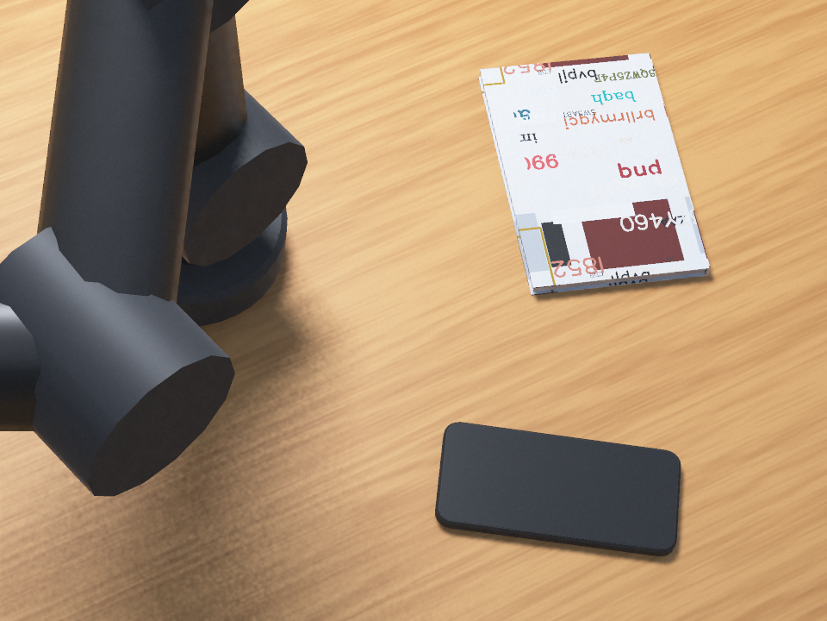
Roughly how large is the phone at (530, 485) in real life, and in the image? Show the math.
Actual size ~ 14.9 cm
Edge pixels: (440, 473), (678, 505)
Size in pixels = sqrt((678 - 440)**2 + (505 - 473)**2) = 240 px
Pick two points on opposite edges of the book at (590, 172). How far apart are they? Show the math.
Actual size ~ 12.2 cm
Edge pixels: (507, 193), (677, 152)
Size in pixels = sqrt((677 - 507)**2 + (193 - 152)**2) = 175 px
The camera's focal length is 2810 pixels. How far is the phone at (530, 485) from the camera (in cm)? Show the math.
Depth = focal length * actual size / size in pixels = 2810 * 14.9 / 240 = 174.5 cm
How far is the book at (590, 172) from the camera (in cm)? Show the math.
Depth = focal length * actual size / size in pixels = 2810 * 12.2 / 175 = 195.9 cm
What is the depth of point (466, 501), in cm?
173.3
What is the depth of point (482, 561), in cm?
172.2
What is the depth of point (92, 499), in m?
1.718
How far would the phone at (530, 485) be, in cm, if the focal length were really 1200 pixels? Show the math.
Depth = focal length * actual size / size in pixels = 1200 * 14.9 / 240 = 74.5 cm
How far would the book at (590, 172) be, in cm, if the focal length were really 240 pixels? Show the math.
Depth = focal length * actual size / size in pixels = 240 * 12.2 / 175 = 16.7 cm
